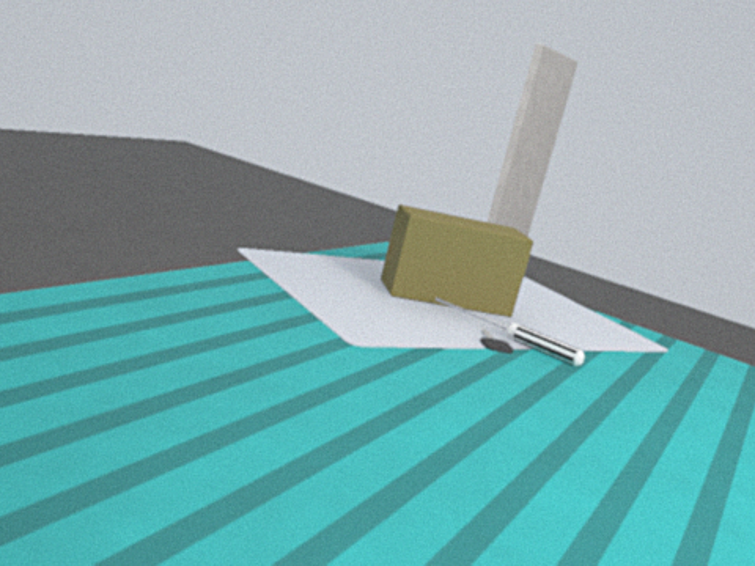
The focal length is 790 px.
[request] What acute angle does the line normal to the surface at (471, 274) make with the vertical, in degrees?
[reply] 90°
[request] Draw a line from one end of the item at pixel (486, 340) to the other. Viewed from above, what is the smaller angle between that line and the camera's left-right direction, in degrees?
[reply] 81°
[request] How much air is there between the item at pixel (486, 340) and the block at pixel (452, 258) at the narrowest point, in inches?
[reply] 2.6 inches
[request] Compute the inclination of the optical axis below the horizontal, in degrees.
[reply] 14°
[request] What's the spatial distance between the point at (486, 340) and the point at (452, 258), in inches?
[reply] 4.4 inches
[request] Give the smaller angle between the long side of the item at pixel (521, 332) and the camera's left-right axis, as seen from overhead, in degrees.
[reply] 37°
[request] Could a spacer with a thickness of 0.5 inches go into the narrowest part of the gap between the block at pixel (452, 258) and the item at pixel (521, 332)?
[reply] no
